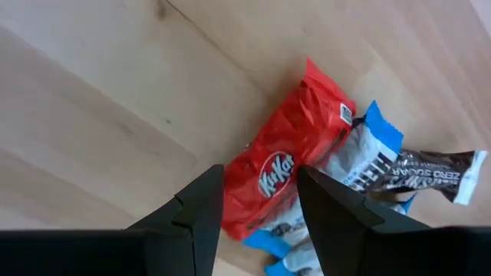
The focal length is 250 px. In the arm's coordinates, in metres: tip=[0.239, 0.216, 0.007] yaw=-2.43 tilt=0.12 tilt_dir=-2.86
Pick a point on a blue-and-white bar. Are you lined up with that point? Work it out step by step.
Blue-and-white bar: at (367, 156)
Spot straight below the gripper: (268, 179)
Gap right in the picture ≈ 0.042 m
Gap up in the picture ≈ 0.010 m
Picture right, in the arm's axes = (cos(yaw), sin(yaw)) = (cos(-2.43), sin(-2.43)) = (-0.757, -0.653)
Picture up, in the arm's axes = (-sin(yaw), cos(yaw)) = (0.653, -0.757)
Move = gap right * picture right + gap up * picture up = 0.042 * (-0.757, -0.653) + 0.010 * (0.653, -0.757) = (-0.025, -0.035) m
Target = tip + move = (0.239, 0.216) + (-0.025, -0.035) = (0.214, 0.181) m
Distance to move = sqrt((-0.025)^2 + (-0.035)^2) = 0.043 m
Lined up (within 0.02 m)? 0.043 >= 0.02, so no
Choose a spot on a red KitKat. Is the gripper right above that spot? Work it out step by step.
Red KitKat: at (285, 165)
Spot straight below the gripper: (268, 179)
Gap right in the picture ≈ 0.007 m
Gap up in the picture ≈ 0.008 m
Picture right, in the arm's axes = (cos(yaw), sin(yaw)) = (cos(-2.43), sin(-2.43)) = (-0.757, -0.653)
Picture up, in the arm's axes = (-sin(yaw), cos(yaw)) = (0.653, -0.757)
Move = gap right * picture right + gap up * picture up = 0.007 * (-0.757, -0.653) + 0.008 * (0.653, -0.757) = (0.000, -0.011) m
Target = tip + move = (0.239, 0.216) + (0.000, -0.011) = (0.239, 0.205) m
Distance to move = sqrt(0.000^2 + (-0.011)^2) = 0.011 m
Lined up (within 0.02 m)? 0.011 < 0.02, so yes
